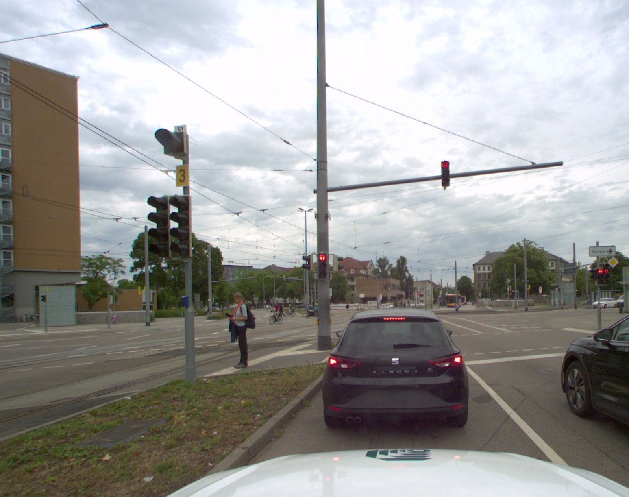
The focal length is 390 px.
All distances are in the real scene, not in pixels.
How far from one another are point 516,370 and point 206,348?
39.8ft

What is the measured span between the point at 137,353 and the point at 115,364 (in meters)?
3.42

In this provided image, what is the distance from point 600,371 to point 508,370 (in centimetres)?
413

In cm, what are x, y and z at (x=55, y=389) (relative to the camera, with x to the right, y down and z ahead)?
(-515, 291, 902)

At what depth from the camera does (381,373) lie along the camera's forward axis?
410 centimetres

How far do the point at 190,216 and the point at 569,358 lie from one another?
6647 millimetres

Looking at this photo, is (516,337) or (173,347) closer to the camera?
(516,337)

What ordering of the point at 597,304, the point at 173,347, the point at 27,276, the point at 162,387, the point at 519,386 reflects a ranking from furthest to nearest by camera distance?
the point at 27,276
the point at 597,304
the point at 173,347
the point at 162,387
the point at 519,386

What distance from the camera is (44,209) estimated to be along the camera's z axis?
6983cm

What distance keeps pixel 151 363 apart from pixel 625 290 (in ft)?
126

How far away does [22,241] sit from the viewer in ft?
223

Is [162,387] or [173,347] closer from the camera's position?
[162,387]

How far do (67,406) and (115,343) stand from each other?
14.9 metres

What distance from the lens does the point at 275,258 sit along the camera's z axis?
34.0 m

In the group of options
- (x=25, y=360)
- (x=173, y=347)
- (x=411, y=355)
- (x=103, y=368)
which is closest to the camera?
(x=411, y=355)

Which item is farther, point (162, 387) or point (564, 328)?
point (564, 328)

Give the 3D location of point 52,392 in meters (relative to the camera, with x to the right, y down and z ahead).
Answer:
(-4.97, 2.84, 8.60)

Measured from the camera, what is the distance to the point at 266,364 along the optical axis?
34.2 feet

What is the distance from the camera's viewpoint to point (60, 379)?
400 inches

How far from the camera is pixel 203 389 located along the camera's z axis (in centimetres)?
714

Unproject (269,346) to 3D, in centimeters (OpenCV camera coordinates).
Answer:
(-160, 381, 1566)

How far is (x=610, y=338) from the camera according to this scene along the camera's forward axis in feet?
12.6

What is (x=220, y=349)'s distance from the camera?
15935 mm
